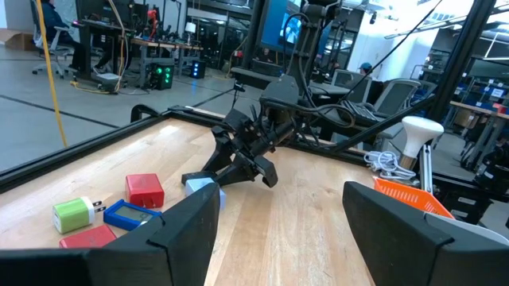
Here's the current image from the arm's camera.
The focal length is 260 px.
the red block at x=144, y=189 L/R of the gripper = left
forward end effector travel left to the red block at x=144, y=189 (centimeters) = 22.6
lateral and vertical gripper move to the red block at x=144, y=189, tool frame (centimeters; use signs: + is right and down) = [-17.1, 12.8]
